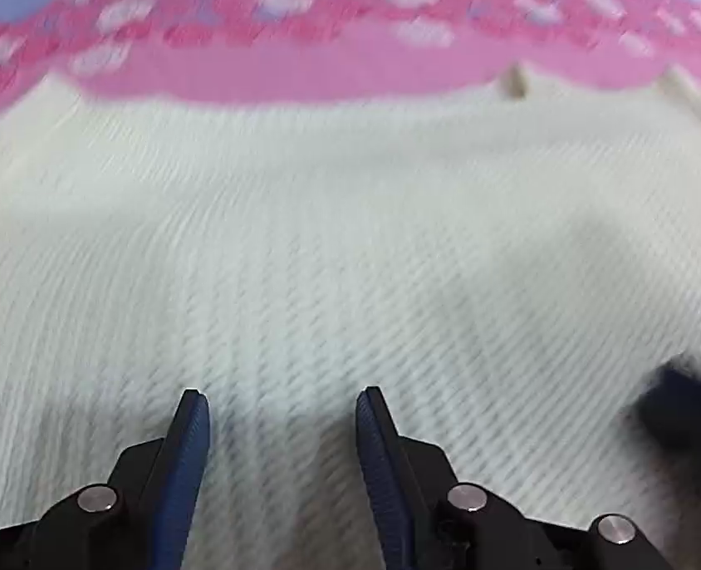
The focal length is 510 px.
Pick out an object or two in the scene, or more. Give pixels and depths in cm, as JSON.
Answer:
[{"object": "garment", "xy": [281, 270], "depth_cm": 14.1}]

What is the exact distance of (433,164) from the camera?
0.594 ft

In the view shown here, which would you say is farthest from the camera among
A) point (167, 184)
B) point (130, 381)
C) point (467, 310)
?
point (167, 184)

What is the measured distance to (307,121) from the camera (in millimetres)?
210

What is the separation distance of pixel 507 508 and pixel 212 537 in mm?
62

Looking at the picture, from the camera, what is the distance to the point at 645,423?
0.120 metres

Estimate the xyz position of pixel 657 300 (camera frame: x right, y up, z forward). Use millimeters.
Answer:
(104, -5, 148)

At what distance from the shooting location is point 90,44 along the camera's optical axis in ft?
0.803

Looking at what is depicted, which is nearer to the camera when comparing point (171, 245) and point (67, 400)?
point (67, 400)

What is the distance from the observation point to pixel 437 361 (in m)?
0.129

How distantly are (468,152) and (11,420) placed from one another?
0.584 ft

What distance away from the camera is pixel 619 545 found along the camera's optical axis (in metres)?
0.065

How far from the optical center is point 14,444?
0.319 feet

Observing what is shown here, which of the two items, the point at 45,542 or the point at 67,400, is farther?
the point at 67,400

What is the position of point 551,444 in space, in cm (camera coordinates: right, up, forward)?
(5.2, -4.0, 11.7)

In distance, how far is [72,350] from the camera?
116mm

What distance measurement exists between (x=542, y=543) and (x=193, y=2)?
0.328m

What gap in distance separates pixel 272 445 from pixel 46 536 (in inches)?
2.31
